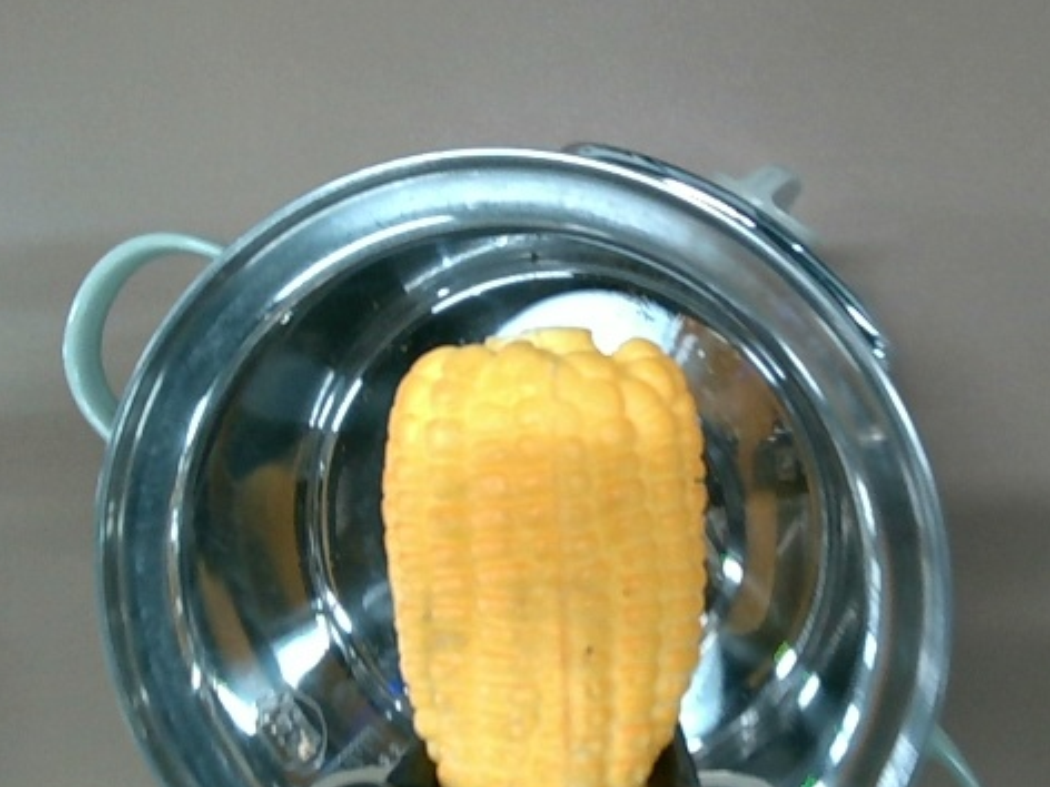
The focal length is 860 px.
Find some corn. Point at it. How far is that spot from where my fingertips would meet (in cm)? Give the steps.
Where the fingertips would meet: pixel (562, 739), depth ≈ 16.4 cm
Corn: pixel (541, 505), depth ≈ 11.8 cm
Ahead = object depth − fingertip depth = 11.8 − 16.4 = -4.6 cm
Right of the fingertips ≈ 0.0 cm
Down from the fingertips ≈ -4.9 cm
Total distance = √(ahead² + right² + down²) = √((-4.6)² + 0.0² + (-4.9)²) = 6.7 cm
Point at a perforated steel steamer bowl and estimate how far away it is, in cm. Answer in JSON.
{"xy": [245, 599], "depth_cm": 27.6}
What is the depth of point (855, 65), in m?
0.330
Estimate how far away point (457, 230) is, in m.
0.236
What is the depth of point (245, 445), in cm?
26.7
